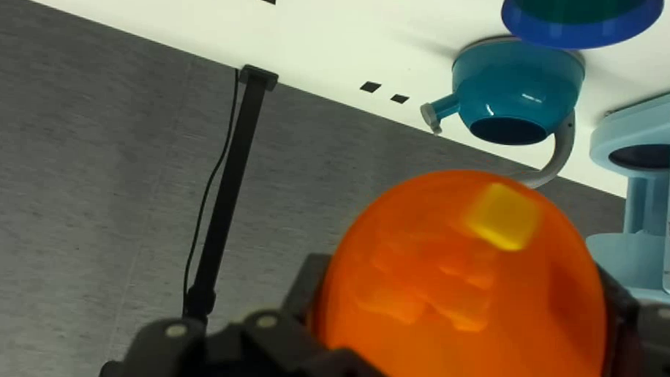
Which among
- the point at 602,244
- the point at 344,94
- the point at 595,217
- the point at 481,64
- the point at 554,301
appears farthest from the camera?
the point at 595,217

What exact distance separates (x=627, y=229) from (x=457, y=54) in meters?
0.276

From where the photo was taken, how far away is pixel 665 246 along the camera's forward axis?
0.455 m

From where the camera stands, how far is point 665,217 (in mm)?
561

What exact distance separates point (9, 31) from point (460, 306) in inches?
41.31

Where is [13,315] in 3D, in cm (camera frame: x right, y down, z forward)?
(-53.8, 21.2, 89.5)

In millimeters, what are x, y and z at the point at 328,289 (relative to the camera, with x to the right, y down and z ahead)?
(-2, 27, 143)

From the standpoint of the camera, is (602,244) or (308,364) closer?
(308,364)

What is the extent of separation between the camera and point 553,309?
0.142 meters

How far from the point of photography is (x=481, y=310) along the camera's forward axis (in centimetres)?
14.5

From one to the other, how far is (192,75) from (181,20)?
0.440m

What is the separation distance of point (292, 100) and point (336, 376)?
0.961 metres

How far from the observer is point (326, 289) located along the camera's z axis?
14.3 centimetres

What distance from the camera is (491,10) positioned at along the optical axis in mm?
458

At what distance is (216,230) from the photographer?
0.631m

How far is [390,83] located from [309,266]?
49.6cm

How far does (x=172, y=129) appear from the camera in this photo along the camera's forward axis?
1007mm

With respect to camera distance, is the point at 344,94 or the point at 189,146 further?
the point at 189,146

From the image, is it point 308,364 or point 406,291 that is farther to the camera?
point 406,291

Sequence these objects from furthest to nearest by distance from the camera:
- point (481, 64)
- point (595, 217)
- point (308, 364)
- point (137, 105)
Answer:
point (595, 217)
point (137, 105)
point (481, 64)
point (308, 364)

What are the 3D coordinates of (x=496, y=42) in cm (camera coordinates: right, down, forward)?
(14.3, -12.9, 47.8)

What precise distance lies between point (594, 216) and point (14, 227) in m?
1.106

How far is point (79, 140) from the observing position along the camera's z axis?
95.8 centimetres
